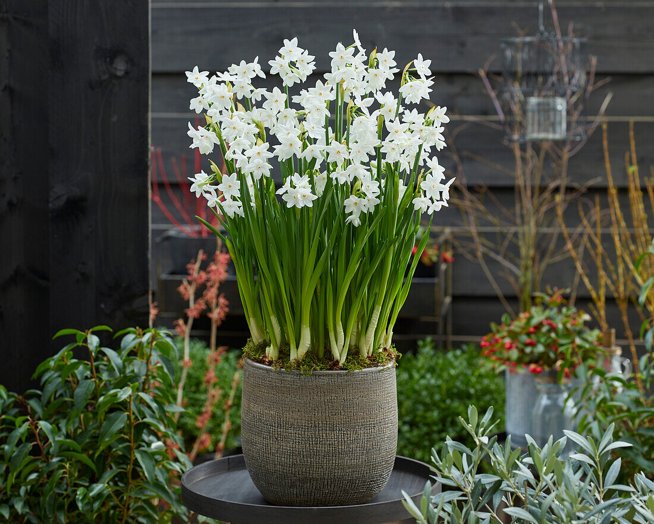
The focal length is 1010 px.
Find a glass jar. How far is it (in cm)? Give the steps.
Location: (553, 411)
Endpoints: (551, 372), (563, 457)
Size in the image = sqrt((563 - 551)^2 + (457 - 372)^2) = 86 px
Actual size ≈ 16.1 cm
Depth = focal length * actual size / size in the image = 1010 * 16.1 / 86 = 189.1 cm
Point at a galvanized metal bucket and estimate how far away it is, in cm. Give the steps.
Location: (519, 405)
Endpoints: (518, 445), (521, 371)
Size in the image = sqrt((521 - 518)^2 + (445 - 371)^2) = 74 px
Actual size ≈ 14.3 cm
Depth = focal length * actual size / size in the image = 1010 * 14.3 / 74 = 195.2 cm
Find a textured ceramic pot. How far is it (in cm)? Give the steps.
Location: (319, 433)
Endpoints: (241, 430), (396, 437)
Size in the image = sqrt((396 - 241)^2 + (437 - 430)^2) = 155 px
Actual size ≈ 19.1 cm
Depth = focal length * actual size / size in the image = 1010 * 19.1 / 155 = 124.5 cm
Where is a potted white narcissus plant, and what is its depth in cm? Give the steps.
Location: (320, 257)
Endpoints: (320, 503), (340, 44)
Size in the image = sqrt((340 - 320)^2 + (503 - 44)^2) = 459 px
Actual size ≈ 56.1 cm
Depth = focal length * actual size / size in the image = 1010 * 56.1 / 459 = 123.4 cm
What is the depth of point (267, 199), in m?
1.240
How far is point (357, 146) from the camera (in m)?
1.186
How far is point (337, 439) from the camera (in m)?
1.222
